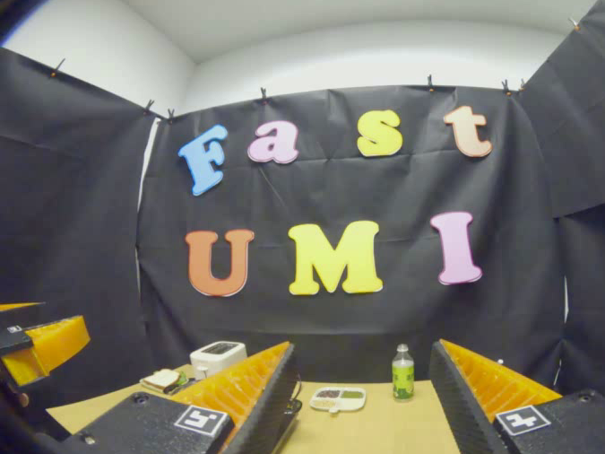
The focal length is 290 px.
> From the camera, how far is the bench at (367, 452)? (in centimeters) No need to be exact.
roughly 42 centimeters
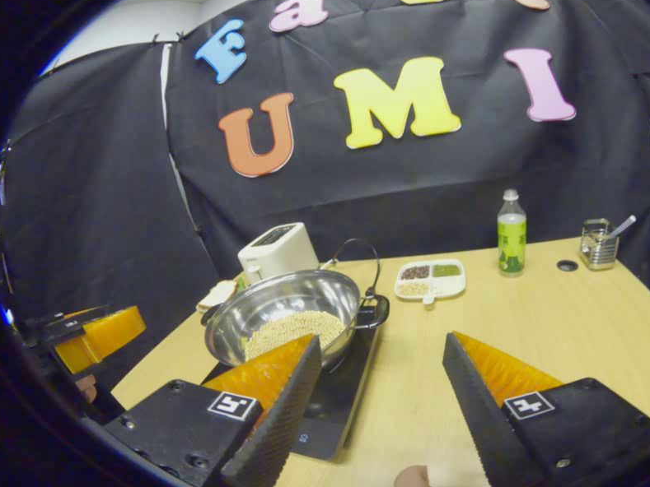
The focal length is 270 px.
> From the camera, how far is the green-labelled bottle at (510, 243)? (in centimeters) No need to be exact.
roughly 45 centimeters
